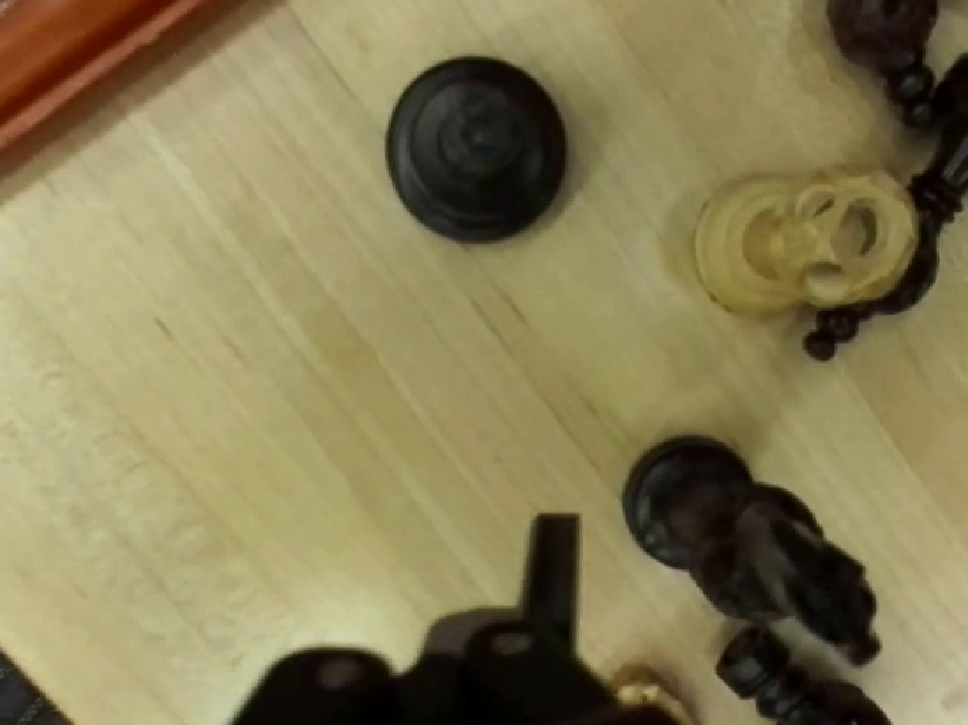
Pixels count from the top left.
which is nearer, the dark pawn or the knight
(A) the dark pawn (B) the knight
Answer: (B)
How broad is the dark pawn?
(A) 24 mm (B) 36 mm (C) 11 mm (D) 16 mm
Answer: (B)
